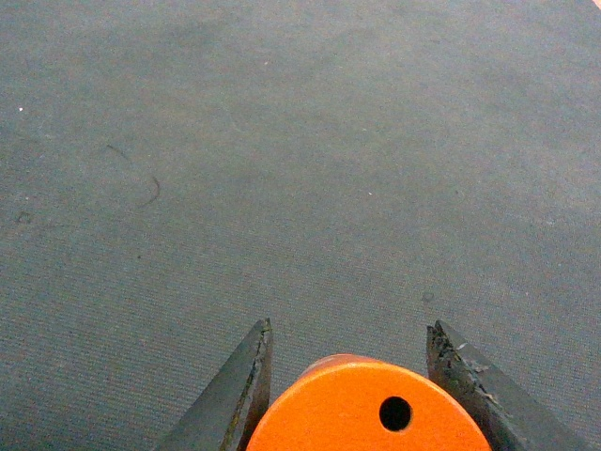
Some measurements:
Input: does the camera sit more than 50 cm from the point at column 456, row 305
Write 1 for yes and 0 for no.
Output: 0
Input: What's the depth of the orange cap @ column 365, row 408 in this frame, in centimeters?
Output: 6.4
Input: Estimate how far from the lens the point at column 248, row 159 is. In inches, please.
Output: 14.7
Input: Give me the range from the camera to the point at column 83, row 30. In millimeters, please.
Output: 524
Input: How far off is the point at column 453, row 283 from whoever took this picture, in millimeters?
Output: 299
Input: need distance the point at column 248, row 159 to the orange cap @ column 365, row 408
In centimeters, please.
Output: 33.4
